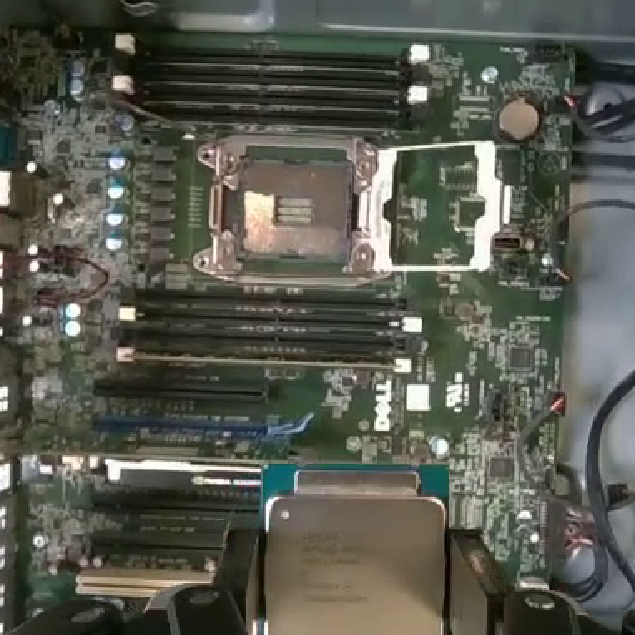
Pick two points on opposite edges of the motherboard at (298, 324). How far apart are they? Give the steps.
Real span ~ 28.4 cm
Opposite edges: (19, 317), (561, 331)
Span in pixels = sqrt((561 - 19)**2 + (331 - 317)**2) = 542 px
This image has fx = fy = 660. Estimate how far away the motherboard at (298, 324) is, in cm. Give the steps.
Depth = focal length * real span / span in pixels = 660 * 28.4 / 542 = 34.6 cm
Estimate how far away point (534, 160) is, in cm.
34.3
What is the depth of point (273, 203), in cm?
34.2
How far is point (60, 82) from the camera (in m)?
0.342
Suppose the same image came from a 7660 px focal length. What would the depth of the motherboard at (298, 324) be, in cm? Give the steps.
Depth = focal length * real span / span in pixels = 7660 * 28.4 / 542 = 401.4 cm
